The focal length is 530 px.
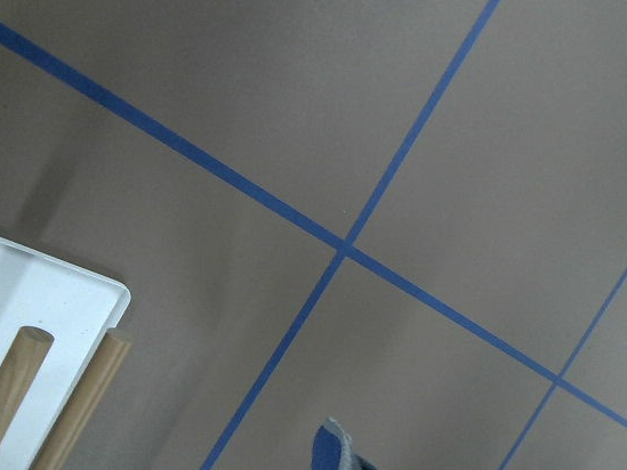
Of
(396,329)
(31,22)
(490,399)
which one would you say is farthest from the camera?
(490,399)

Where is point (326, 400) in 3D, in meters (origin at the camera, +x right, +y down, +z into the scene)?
(0.012, 0.155, 0.493)

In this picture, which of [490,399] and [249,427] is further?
[490,399]

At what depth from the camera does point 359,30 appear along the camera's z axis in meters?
0.41

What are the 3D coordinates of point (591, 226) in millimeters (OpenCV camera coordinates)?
(318, -10, 612)

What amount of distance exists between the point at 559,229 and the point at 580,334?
16.7cm

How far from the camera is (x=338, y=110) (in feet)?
1.36

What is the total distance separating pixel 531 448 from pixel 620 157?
1.248ft

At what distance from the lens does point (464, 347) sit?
0.57 m

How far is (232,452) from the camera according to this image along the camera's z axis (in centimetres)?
45.8

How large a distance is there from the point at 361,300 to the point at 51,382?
257 mm

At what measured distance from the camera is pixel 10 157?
0.32 meters

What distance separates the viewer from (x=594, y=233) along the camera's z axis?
618 millimetres

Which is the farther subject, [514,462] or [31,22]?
[514,462]

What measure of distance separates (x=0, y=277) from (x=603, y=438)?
31.93 inches

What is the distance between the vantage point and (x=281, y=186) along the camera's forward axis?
1.344ft

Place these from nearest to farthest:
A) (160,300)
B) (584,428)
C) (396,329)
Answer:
(160,300)
(396,329)
(584,428)

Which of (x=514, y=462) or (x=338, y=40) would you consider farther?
(x=514, y=462)

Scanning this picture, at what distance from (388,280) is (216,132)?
21.2 cm

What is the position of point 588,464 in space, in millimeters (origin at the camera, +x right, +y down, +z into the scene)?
(406, 340, 776)

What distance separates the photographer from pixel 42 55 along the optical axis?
1.023ft

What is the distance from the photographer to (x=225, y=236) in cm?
39.9

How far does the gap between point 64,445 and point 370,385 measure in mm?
306
